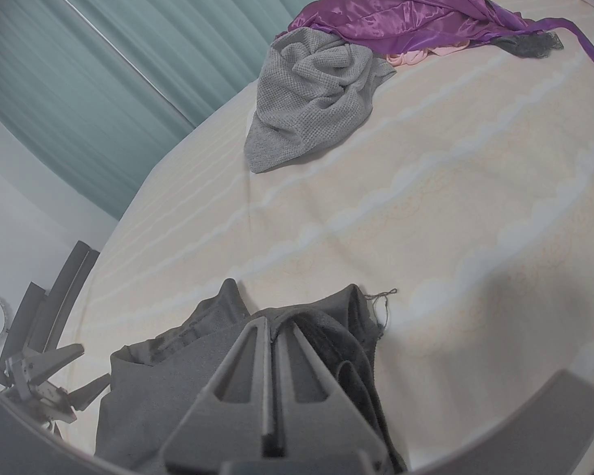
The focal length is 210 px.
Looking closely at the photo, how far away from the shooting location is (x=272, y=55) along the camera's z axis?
0.190m

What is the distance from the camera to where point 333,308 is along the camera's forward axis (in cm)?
10.5

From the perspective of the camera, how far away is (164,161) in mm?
1018

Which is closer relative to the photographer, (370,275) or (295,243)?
(370,275)

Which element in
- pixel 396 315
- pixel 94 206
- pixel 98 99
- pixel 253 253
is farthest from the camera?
pixel 94 206

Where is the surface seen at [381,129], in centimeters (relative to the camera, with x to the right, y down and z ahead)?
(8.6, -10.4, 18.9)

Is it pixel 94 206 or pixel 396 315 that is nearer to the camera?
pixel 396 315

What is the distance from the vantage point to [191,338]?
0.156 m

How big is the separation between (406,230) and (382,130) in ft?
0.378

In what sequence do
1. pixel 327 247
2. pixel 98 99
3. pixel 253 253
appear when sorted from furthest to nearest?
1. pixel 98 99
2. pixel 253 253
3. pixel 327 247

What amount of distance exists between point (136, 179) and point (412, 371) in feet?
7.305

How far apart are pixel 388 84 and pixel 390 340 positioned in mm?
287

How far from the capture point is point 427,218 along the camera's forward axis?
0.124m

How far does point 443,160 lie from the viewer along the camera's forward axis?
0.135m

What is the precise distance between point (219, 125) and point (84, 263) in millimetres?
2200

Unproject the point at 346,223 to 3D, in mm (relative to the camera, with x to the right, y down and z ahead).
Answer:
(37, -10, 156)

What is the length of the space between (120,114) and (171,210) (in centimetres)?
154.4

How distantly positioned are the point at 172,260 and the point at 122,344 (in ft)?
0.502

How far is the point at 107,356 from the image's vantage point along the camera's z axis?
0.238 m

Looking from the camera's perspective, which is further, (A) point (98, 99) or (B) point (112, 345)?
(A) point (98, 99)

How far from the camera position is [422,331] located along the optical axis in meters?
0.097

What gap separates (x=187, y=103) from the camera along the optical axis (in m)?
1.174

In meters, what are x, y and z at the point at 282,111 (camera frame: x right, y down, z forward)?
(-0.013, -0.141, 0.211)
